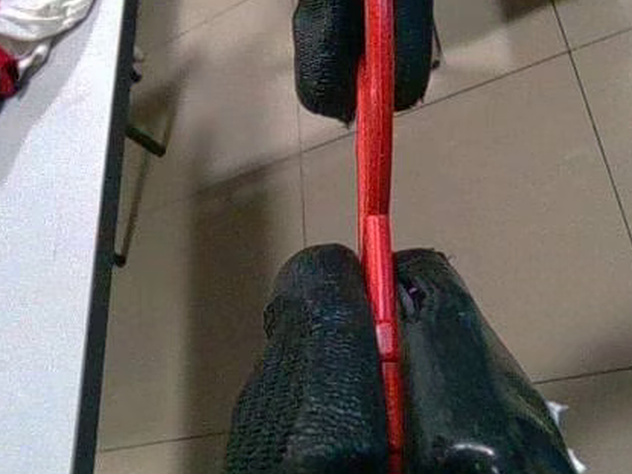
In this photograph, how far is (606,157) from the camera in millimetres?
973

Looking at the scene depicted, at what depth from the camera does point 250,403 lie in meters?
0.065

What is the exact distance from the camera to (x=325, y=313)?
0.071m

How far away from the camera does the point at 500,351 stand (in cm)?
7.0

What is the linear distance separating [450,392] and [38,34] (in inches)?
22.35

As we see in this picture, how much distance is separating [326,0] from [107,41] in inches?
17.37

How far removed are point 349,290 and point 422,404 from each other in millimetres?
19

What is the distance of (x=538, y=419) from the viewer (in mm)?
61

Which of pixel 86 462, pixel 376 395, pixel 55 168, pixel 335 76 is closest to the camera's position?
pixel 376 395

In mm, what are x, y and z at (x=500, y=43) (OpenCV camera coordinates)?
(348, -365, 1157)

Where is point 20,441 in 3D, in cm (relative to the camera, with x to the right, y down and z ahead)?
(-17.2, 11.9, 35.9)

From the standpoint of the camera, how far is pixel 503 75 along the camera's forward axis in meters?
1.127

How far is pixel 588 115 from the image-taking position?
101.6 centimetres

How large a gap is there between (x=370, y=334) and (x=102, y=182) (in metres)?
0.391

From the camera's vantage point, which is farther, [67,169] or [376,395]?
[67,169]

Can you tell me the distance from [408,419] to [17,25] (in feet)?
1.864

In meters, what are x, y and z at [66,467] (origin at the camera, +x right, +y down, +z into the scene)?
(-0.134, 0.123, 0.330)

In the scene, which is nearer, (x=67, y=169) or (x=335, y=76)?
(x=335, y=76)

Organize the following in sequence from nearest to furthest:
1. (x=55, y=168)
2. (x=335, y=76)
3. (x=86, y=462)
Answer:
(x=335, y=76), (x=86, y=462), (x=55, y=168)

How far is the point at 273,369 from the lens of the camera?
2.63 inches

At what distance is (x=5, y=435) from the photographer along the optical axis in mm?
369

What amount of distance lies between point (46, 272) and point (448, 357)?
1.316 ft

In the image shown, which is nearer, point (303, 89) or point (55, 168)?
point (303, 89)
